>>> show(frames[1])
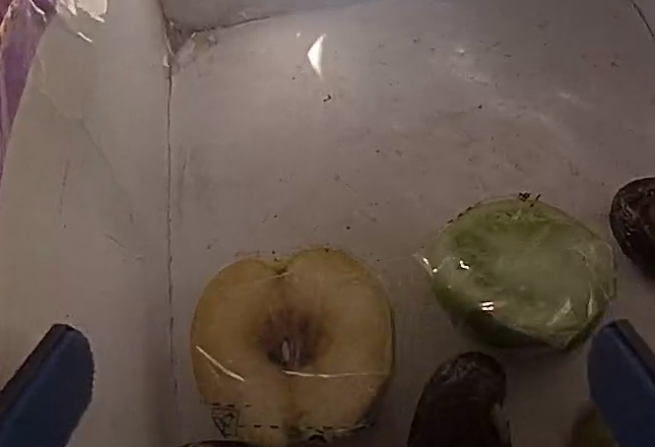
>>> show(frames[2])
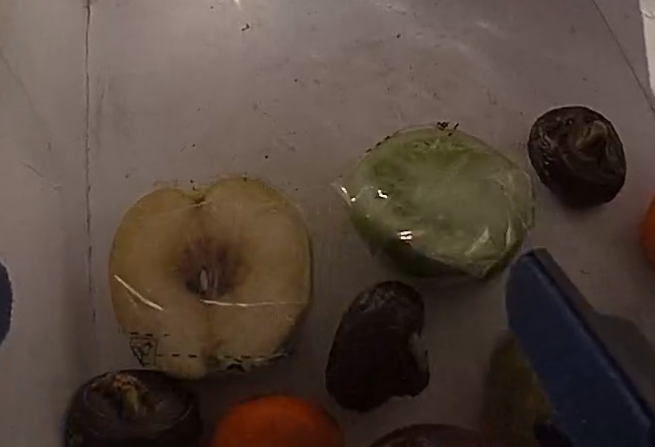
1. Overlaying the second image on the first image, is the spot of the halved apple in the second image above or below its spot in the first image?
above
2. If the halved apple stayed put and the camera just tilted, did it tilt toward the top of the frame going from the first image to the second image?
no
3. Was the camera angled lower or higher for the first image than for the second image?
higher
